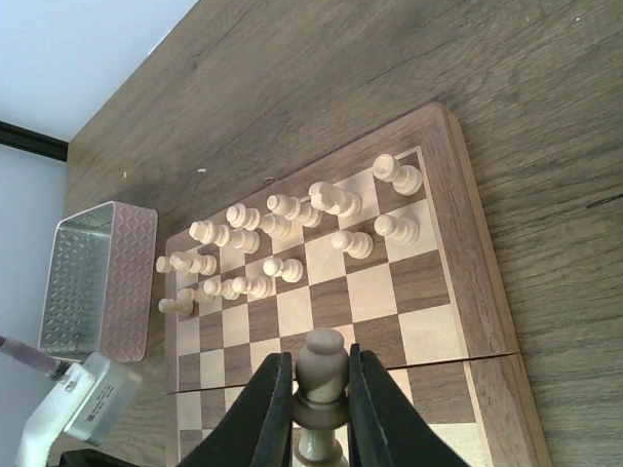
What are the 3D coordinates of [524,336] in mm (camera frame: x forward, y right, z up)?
(203, 110, -53)

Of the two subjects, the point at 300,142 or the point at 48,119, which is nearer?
the point at 300,142

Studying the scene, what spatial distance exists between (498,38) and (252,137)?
21.9 cm

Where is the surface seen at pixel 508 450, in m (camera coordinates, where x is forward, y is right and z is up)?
(0.177, 0.088, -0.097)

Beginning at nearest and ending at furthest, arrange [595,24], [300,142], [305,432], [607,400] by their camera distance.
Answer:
1. [305,432]
2. [607,400]
3. [595,24]
4. [300,142]

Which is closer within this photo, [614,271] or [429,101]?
[614,271]

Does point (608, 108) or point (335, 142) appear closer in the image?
point (608, 108)

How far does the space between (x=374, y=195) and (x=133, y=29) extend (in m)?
0.505

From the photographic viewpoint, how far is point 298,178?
0.965ft

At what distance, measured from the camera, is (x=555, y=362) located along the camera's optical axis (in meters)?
0.193

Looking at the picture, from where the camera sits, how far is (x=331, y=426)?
88 mm

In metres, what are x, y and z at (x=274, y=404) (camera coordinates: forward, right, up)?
(0.070, -0.006, -0.030)

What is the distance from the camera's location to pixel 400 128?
0.803 ft

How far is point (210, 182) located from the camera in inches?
16.08

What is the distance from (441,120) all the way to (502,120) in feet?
0.120

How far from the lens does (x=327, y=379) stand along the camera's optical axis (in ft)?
0.283

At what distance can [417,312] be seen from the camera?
216 mm

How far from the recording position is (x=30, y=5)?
51.0 cm

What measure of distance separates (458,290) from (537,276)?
42mm

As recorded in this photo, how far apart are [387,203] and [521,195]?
7.3 centimetres

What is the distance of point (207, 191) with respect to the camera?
41.0 centimetres

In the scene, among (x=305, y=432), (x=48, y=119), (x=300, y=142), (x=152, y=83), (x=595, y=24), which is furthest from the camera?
(x=48, y=119)

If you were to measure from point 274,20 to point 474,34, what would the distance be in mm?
213
